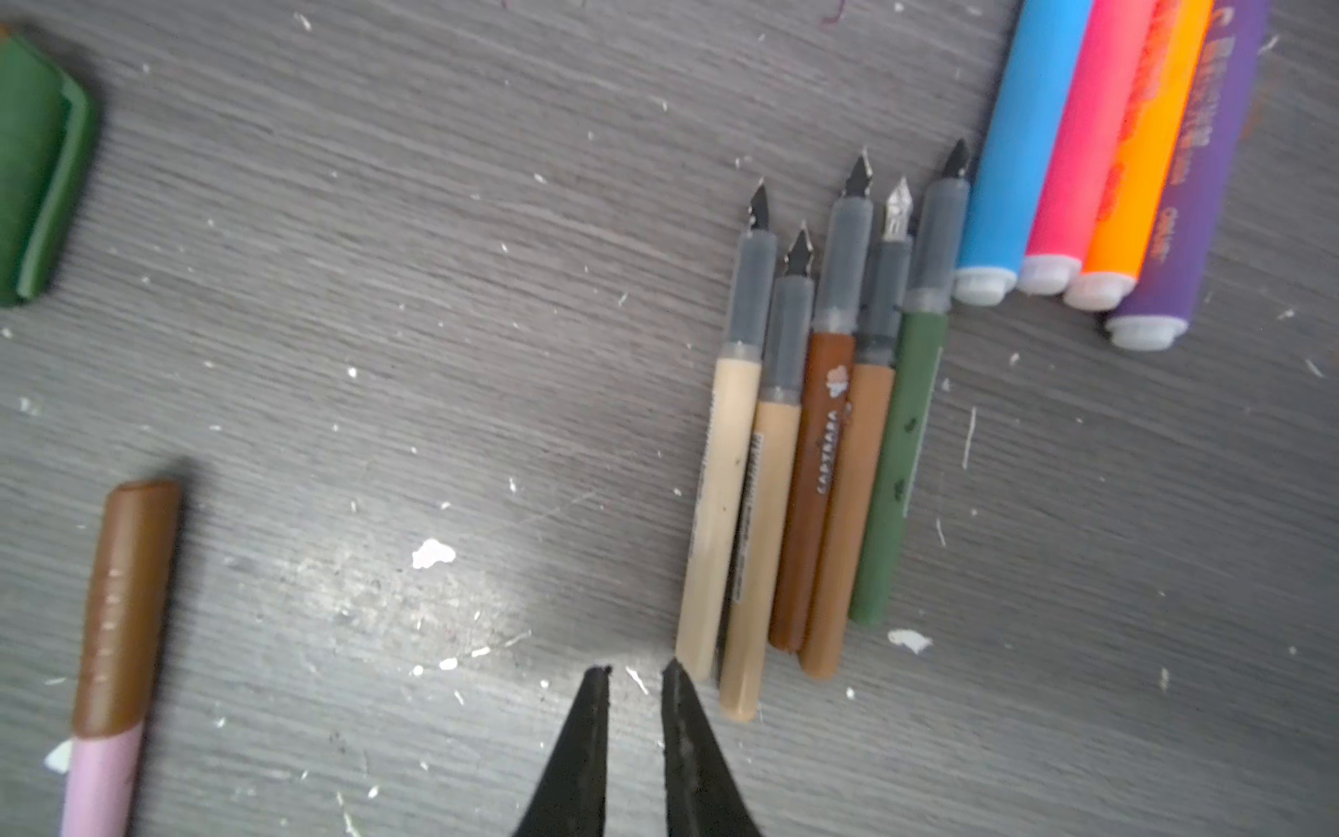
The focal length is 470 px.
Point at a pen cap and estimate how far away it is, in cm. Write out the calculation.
Position in the image: (132, 565)
Edge pixels: (105, 737), (144, 481)
Size in pixels = √((144 - 105)² + (737 - 481)²) = 259 px
True size ≈ 5.8 cm
Depth = focal length × true size / size in pixels = 470 × 5.8 / 259 = 10.5 cm
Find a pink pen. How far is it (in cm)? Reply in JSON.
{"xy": [1118, 24], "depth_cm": 11.8}
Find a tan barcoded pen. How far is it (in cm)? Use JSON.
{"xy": [792, 298], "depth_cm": 12.0}
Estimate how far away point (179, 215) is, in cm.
11.9
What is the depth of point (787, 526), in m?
0.12
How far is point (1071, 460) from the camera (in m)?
0.14
